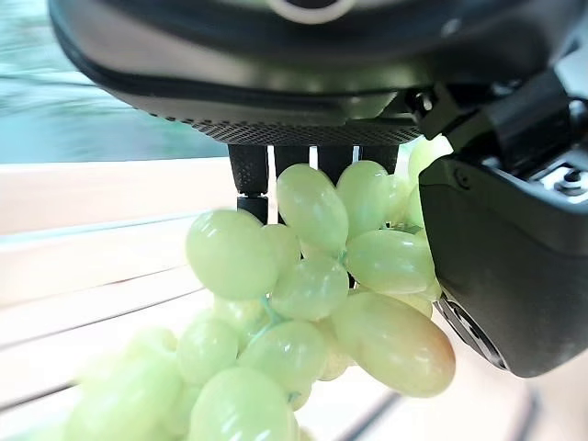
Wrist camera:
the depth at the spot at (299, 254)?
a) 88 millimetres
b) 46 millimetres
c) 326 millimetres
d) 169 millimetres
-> a
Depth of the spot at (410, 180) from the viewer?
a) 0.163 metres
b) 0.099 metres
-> b
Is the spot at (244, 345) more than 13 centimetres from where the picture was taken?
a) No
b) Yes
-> a
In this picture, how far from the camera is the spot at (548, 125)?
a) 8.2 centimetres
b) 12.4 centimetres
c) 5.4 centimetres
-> c
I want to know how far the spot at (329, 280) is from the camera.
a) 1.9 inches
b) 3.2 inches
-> b
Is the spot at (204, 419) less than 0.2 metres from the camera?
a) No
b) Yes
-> b
